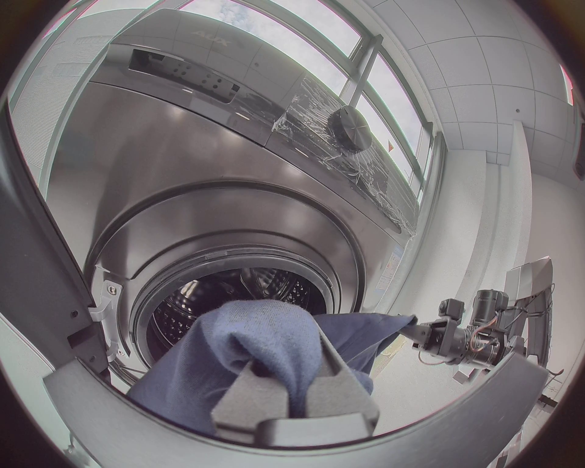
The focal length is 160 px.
Estimate depth: the spot at pixel column 148, row 245. Report lengths in cm. No need to be exact.
Answer:
Around 12 centimetres.
Need depth of the spot at pixel column 415, row 284 from the camera. Report lengths in cm. No need to be exact.
Answer:
I'd say 174 centimetres.
Check: the spot at pixel column 341, row 191 nearer than 30 centimetres to camera?
Answer:
Yes
Work out how far the spot at pixel column 292, row 259 is from the camera's viewpoint. Report lengths in cm. No need to be exact.
Answer:
It's roughly 19 centimetres from the lens.
Which of these two is further from the camera: the spot at pixel column 335, row 200, the spot at pixel column 393, row 304?
Answer:
The spot at pixel column 393, row 304 is deeper.
Report the depth value at the spot at pixel column 429, row 255. Report lengths in cm. No need to be exact.
Answer:
Roughly 167 centimetres.
